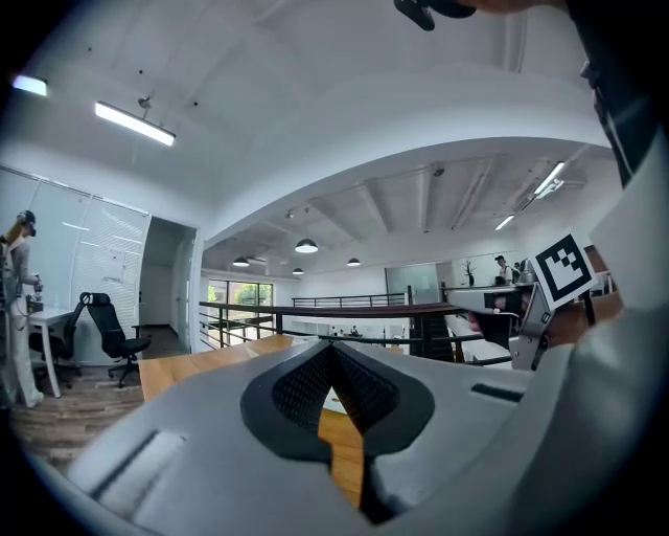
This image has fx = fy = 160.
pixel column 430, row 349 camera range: 0.79 m
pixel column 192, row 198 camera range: 2.27 m
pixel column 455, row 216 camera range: 4.83 m
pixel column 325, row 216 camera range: 4.76 m
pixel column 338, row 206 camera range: 4.49 m
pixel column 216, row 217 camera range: 2.52 m
